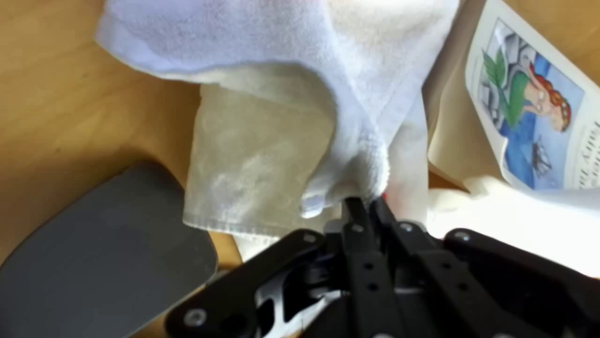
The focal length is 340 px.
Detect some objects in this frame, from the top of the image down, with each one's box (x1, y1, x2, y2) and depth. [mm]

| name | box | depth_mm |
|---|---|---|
| fairy tale book | [423, 0, 600, 192] | 246 |
| dark gray plastic object | [0, 163, 217, 338] | 202 |

